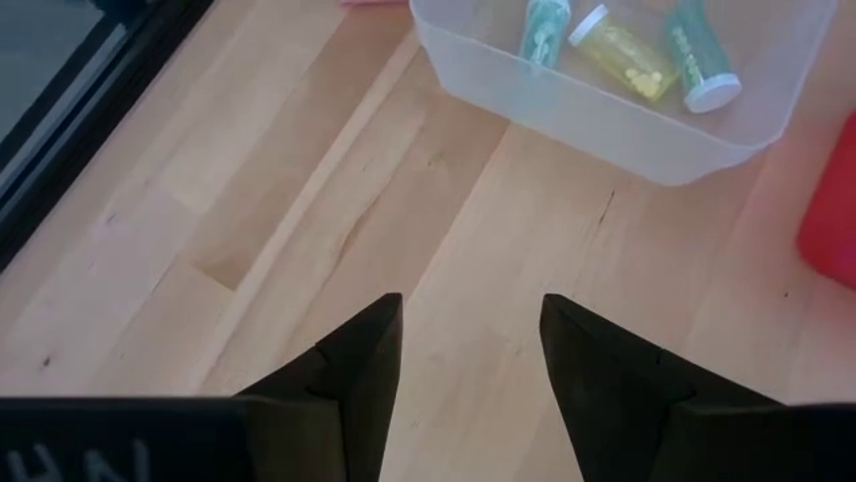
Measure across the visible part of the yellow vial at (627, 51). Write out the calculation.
Real size ≈ 2.7 cm
Edge pixels: (610, 73), (638, 39)
Size in the image = √((638 − 610)² + (73 − 39)²) = 44 px
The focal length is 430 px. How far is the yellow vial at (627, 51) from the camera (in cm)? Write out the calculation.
Depth = focal length × real size ÷ size in the image = 430 × 2.7 ÷ 44 = 26.4 cm
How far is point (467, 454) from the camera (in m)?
0.221
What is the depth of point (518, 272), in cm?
24.5
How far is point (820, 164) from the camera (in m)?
0.248
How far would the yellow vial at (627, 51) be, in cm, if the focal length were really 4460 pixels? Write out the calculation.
Depth = focal length × real size ÷ size in the image = 4460 × 2.7 ÷ 44 = 273.7 cm
